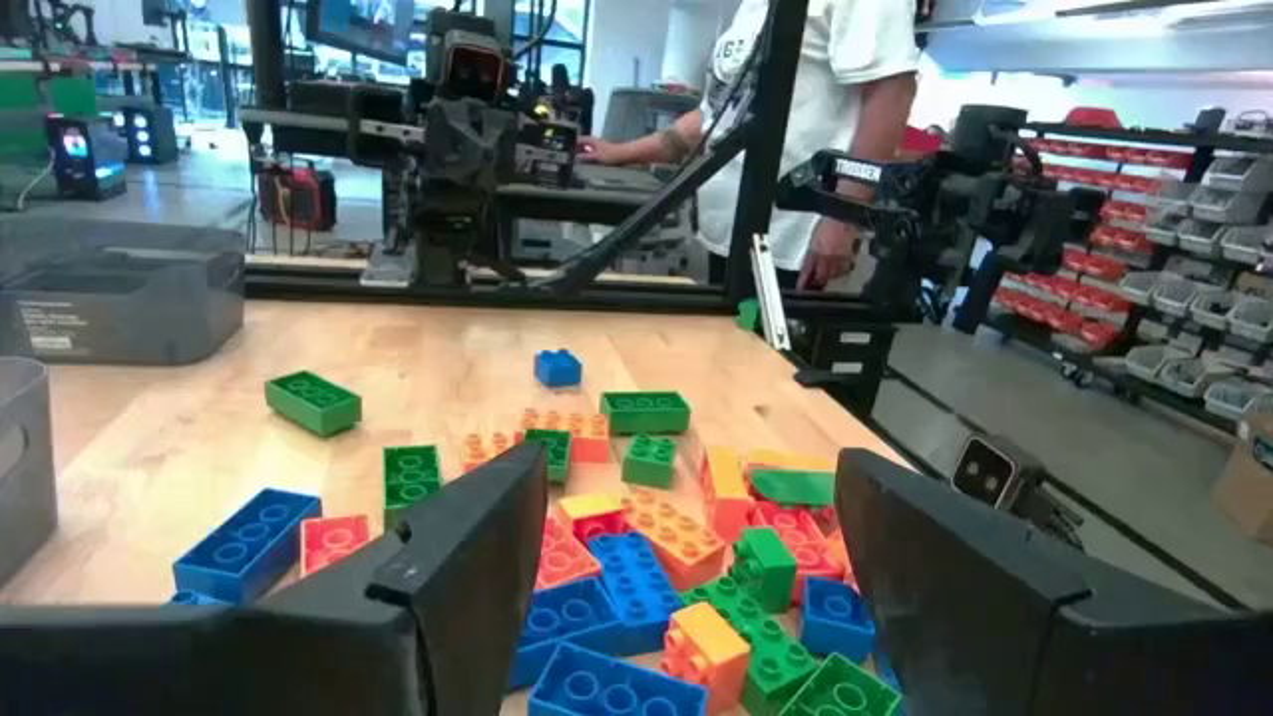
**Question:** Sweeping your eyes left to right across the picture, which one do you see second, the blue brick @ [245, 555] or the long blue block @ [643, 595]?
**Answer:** The long blue block.

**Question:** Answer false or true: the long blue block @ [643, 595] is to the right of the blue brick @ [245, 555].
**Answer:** True.

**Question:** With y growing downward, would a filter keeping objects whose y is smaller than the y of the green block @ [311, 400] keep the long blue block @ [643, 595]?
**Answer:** No.

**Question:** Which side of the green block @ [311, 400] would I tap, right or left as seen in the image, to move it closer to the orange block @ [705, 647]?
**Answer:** Left.

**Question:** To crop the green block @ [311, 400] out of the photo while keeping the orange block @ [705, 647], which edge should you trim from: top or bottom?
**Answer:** Top.

